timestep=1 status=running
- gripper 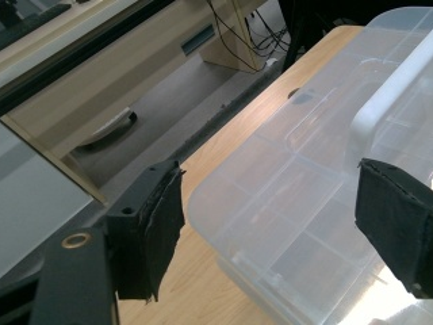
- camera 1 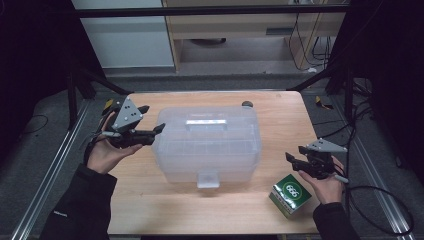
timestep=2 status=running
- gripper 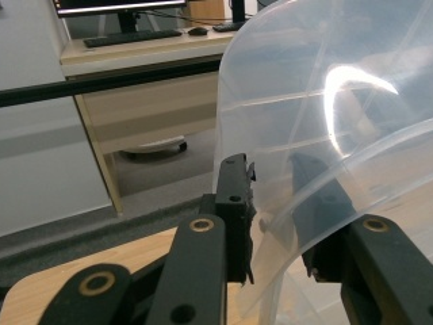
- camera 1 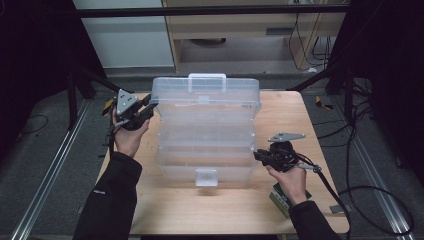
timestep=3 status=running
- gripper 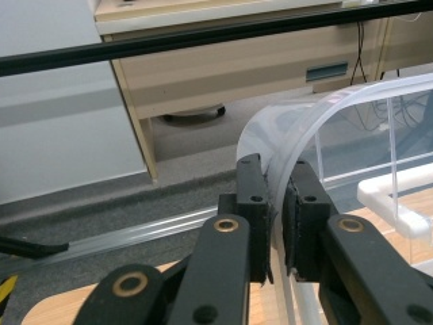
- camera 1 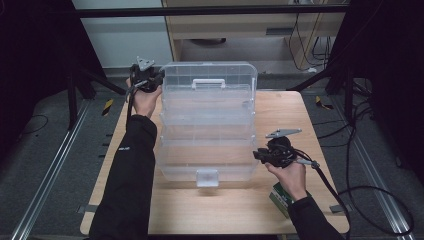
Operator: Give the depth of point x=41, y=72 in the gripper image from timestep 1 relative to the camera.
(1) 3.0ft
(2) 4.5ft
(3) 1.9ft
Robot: (1)
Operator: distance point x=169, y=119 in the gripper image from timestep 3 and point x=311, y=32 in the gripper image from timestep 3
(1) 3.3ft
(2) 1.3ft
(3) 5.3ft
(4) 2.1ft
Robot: (1)
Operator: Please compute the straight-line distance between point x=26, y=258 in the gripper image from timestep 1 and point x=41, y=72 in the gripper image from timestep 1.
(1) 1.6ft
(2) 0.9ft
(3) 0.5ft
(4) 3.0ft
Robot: (4)
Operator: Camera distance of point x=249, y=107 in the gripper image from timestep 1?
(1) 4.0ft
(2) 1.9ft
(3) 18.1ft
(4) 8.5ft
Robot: (2)
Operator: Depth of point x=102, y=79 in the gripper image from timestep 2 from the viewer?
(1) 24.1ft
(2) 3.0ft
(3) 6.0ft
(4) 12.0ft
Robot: (2)
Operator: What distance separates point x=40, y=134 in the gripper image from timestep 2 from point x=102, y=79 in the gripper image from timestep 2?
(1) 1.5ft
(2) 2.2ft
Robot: (1)
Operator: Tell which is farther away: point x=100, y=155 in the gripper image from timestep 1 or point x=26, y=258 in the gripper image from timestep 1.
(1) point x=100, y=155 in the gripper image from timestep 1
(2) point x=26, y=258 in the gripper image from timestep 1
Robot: (1)
